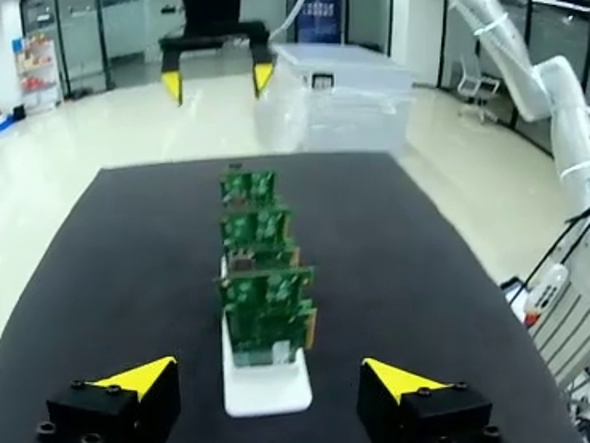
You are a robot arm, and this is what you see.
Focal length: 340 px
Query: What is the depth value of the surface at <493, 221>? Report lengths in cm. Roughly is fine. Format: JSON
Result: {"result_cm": 199}
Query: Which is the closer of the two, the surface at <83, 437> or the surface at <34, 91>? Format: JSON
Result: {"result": "surface at <83, 437>"}
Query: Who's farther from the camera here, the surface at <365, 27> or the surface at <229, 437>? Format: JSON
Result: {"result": "surface at <365, 27>"}
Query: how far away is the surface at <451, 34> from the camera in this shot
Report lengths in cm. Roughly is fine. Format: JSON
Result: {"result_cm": 440}
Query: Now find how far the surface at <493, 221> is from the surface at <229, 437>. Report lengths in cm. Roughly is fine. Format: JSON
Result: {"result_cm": 224}
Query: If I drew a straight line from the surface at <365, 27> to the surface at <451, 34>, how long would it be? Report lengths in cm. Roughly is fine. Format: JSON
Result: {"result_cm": 143}
